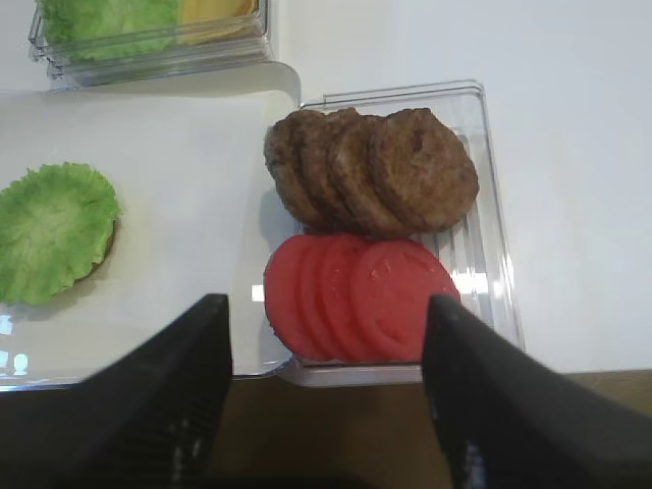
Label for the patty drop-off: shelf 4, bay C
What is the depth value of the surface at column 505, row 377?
I'd estimate 8.0cm.
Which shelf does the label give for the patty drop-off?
shelf 4
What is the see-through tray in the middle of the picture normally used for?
holding or storing items
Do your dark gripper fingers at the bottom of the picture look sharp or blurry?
blurry
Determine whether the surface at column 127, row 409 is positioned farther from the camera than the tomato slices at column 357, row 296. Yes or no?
no
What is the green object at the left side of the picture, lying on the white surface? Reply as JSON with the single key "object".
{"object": "lettuce"}
